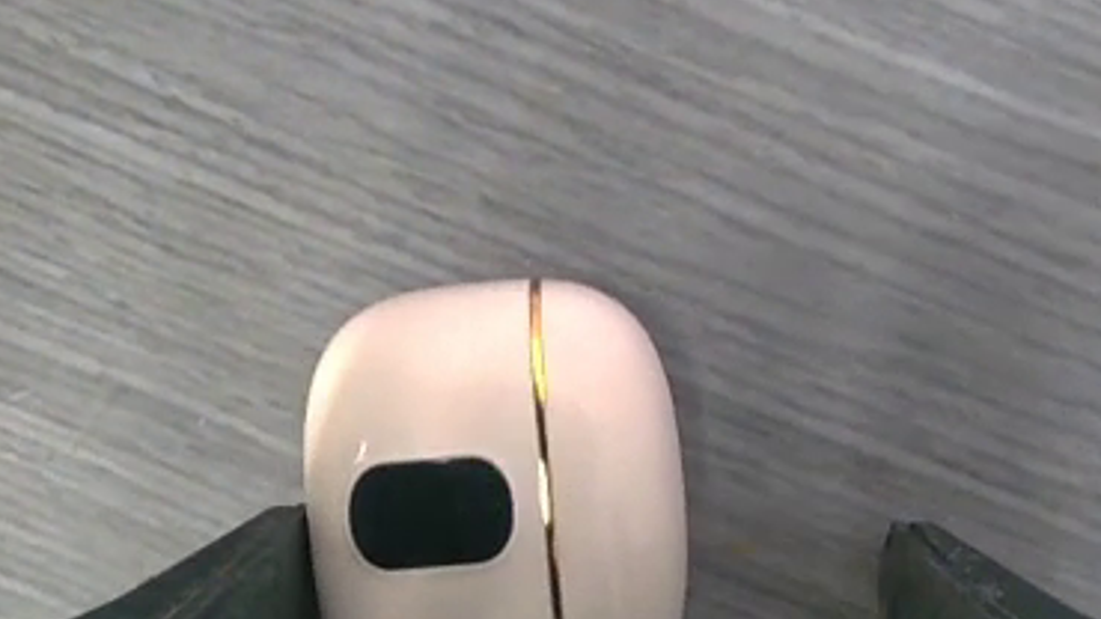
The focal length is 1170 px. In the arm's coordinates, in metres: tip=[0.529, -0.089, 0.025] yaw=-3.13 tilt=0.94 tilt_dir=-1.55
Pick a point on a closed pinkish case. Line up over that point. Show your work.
Closed pinkish case: at (501, 501)
Spot straight below the gripper: (595, 549)
Gap right in the picture ≈ -0.011 m
Gap up in the picture ≈ 0.006 m
Picture right, in the arm's axes = (cos(yaw), sin(yaw)) = (cos(-3.13), sin(-3.13)) = (-1.000, -0.012)
Picture up, in the arm's axes = (-sin(yaw), cos(yaw)) = (0.012, -1.000)
Move = gap right × picture right + gap up × picture up = -0.011 × (-1.000, -0.012) + 0.006 × (0.012, -1.000) = (0.011, -0.006) m
New position = tip + move = (0.529, -0.089) + (0.011, -0.006) = (0.540, -0.095) m
Distance to move = √(0.011² + (-0.006)²) = 0.013 m
Lined up before moving (within 0.02 m)? 0.013 < 0.02, so yes
